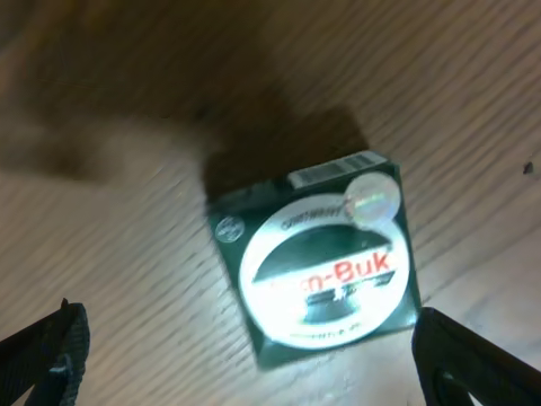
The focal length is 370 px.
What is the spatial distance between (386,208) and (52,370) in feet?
0.32

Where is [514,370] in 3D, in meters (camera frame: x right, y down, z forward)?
(0.043, 0.029, 0.066)

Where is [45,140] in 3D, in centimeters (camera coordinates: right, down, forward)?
(-7.9, -2.2, 12.4)

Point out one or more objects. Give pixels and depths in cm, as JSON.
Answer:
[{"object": "dark green square box", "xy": [316, 262], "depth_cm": 11.7}]

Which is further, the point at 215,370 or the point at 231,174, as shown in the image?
the point at 215,370

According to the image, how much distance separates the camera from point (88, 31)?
115 millimetres

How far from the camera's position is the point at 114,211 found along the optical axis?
5.29 inches

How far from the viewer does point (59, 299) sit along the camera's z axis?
0.470ft

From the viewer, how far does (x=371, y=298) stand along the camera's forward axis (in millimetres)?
121

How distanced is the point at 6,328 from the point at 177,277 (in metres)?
0.08

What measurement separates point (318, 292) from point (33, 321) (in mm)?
118

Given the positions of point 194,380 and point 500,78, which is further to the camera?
point 194,380

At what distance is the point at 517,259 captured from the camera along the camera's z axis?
0.16 metres

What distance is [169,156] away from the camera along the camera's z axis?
0.13m

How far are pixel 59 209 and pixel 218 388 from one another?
4.07 inches

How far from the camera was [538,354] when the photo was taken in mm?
174

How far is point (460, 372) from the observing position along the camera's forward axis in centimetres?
7.6
